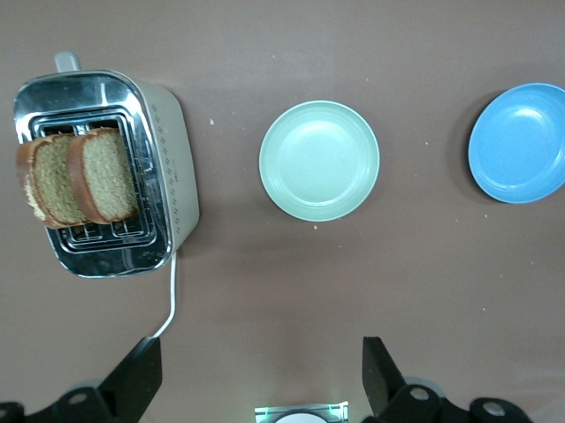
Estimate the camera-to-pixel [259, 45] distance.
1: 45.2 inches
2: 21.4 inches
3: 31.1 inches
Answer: 2
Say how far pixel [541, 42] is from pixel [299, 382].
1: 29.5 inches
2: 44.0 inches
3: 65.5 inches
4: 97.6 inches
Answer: 1
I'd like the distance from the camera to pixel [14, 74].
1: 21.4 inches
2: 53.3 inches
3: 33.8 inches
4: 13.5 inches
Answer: 1
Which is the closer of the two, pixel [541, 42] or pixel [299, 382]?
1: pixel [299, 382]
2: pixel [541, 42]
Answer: 2
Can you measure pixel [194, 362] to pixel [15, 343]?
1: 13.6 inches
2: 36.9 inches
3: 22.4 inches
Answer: 1
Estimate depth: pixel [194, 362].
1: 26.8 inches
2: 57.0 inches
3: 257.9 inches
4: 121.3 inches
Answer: 1
